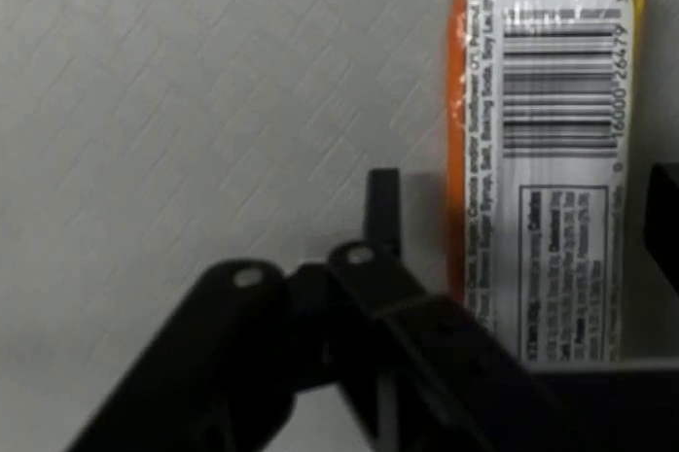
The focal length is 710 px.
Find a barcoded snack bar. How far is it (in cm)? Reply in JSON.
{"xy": [544, 23], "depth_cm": 15.1}
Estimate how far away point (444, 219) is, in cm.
18.5
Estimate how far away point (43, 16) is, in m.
0.181
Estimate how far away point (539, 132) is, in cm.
15.4
